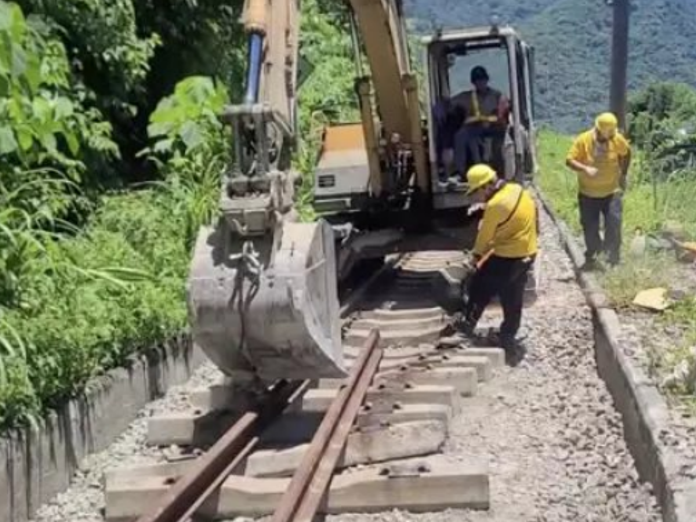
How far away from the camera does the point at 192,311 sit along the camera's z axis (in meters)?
4.47

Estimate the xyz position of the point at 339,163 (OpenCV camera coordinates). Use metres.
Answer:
(-0.08, -0.86, 9.63)

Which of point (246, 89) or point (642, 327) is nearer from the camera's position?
point (246, 89)

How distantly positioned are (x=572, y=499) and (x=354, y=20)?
4.56m

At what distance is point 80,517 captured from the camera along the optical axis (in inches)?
183

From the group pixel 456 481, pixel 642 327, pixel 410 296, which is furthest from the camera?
pixel 410 296

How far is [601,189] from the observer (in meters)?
8.98

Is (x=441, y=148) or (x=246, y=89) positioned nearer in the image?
(x=246, y=89)

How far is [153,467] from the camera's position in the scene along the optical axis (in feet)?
14.9

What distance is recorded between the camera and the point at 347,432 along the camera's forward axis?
4.83 m

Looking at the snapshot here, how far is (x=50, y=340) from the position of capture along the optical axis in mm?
5012

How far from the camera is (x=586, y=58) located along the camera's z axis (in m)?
19.5

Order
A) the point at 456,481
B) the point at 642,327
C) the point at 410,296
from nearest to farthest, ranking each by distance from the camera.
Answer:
1. the point at 456,481
2. the point at 642,327
3. the point at 410,296

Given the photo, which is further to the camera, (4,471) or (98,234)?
(98,234)

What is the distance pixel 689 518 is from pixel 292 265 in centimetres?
176

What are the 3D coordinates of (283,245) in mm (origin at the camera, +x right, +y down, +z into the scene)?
(-263, -66, 4500)

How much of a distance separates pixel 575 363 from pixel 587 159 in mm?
2624

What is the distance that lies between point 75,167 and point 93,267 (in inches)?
65.4

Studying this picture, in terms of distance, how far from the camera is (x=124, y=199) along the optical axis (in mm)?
8112

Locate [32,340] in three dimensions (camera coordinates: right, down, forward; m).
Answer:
(-1.41, 0.35, 4.94)

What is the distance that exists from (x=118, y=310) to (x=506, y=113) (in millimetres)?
4185

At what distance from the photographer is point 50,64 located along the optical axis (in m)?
7.40

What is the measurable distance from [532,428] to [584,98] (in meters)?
11.1
